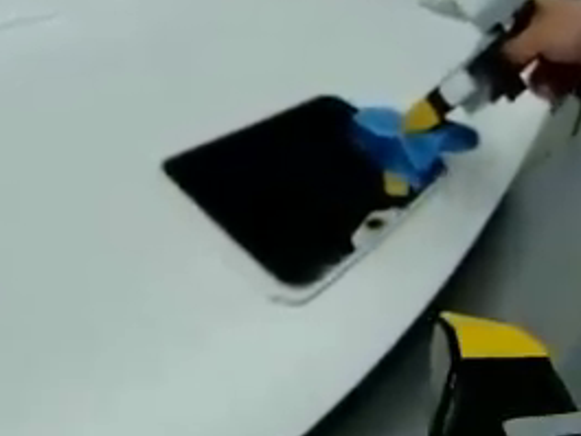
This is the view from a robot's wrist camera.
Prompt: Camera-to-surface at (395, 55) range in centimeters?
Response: about 63.5 centimeters

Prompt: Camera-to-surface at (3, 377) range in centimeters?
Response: about 21.7 centimeters

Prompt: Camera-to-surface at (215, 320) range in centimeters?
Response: about 28.5 centimeters

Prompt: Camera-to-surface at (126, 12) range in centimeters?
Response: about 58.4 centimeters

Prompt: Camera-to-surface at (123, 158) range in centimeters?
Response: about 36.9 centimeters

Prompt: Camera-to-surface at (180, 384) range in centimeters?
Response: about 25.0 centimeters

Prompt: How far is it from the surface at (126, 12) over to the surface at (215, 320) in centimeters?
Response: about 50.0 centimeters

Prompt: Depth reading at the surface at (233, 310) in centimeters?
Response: about 29.3 centimeters

